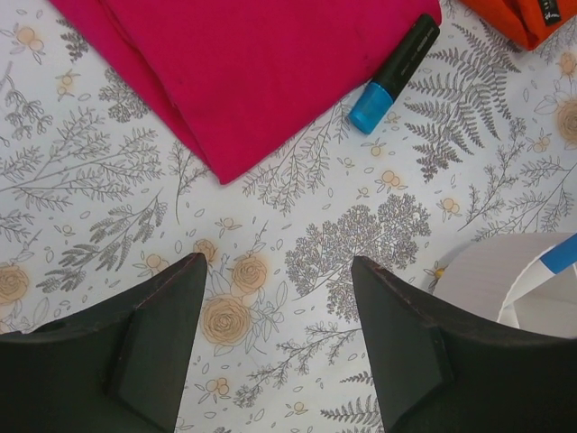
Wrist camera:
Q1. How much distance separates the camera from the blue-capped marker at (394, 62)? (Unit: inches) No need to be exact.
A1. 11

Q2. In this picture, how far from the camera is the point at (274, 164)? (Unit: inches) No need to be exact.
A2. 11

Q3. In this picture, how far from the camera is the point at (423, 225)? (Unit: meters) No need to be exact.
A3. 0.30

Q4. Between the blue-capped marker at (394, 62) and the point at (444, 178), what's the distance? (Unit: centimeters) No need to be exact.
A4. 11

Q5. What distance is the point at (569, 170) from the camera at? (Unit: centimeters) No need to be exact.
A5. 33

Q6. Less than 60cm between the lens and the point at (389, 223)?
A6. Yep.

